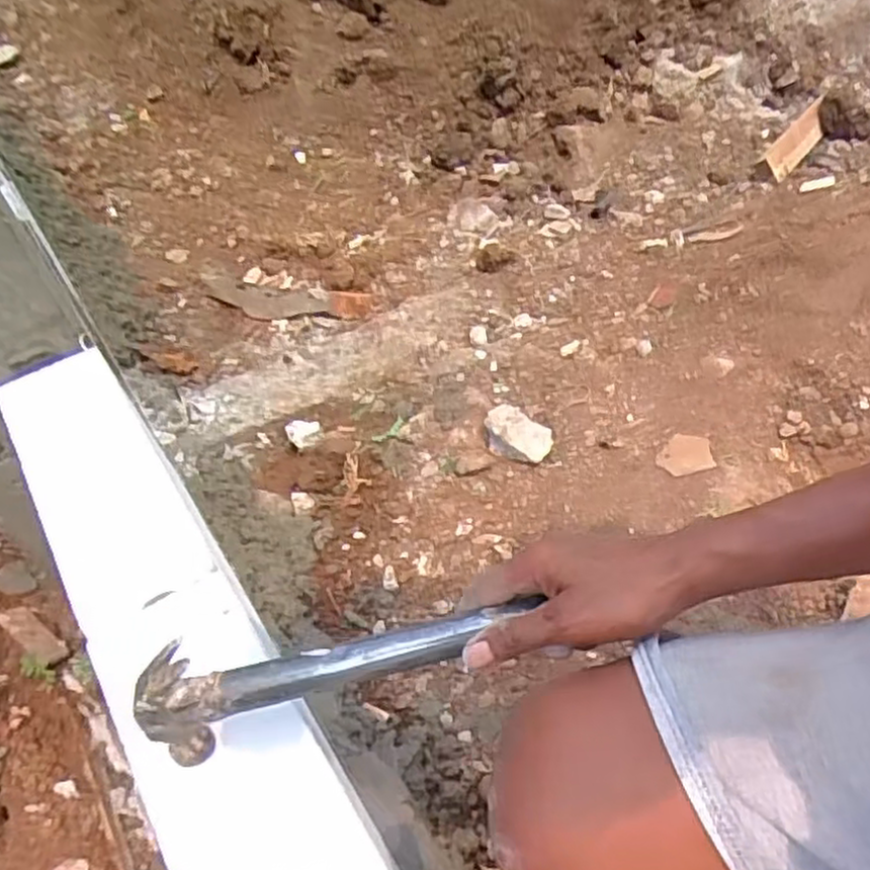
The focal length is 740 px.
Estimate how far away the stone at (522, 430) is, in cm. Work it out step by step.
Edge pixels: (487, 413), (548, 454)
True span ≈ 9.7 cm
Span in pixels = sqrt((548 - 487)^2 + (454 - 413)^2) = 73 px
Distance from the camera = focal length * true span / span in pixels = 740 * 9.7 / 73 = 98.3 cm
